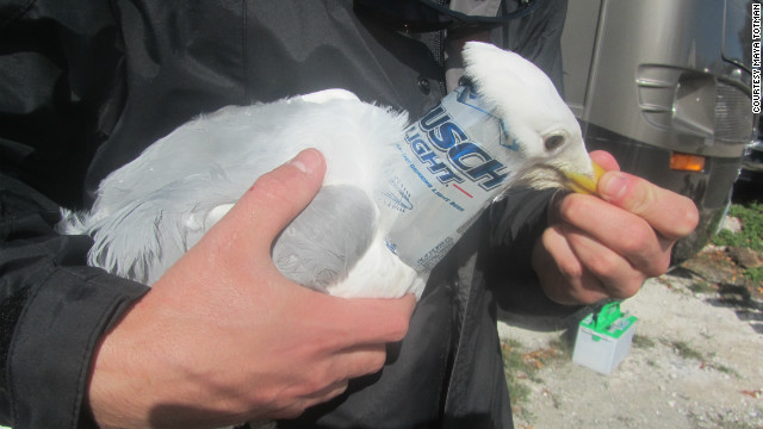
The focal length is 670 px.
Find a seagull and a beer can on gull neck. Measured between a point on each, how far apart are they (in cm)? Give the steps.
Seagull: at (359, 190), depth ≈ 42.6 cm
Beer can on gull neck: at (445, 176), depth ≈ 40.0 cm
Offset across the image ≈ 5.2 cm
Depth offset = 42.6 − 40.0 = 2.6 cm
Straight-line distance = √(offset across the image² + depth offset²) = √(5.2² + 2.6²) = 5.8 cm
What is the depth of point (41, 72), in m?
0.392
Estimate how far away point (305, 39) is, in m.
0.461
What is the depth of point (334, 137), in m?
0.431
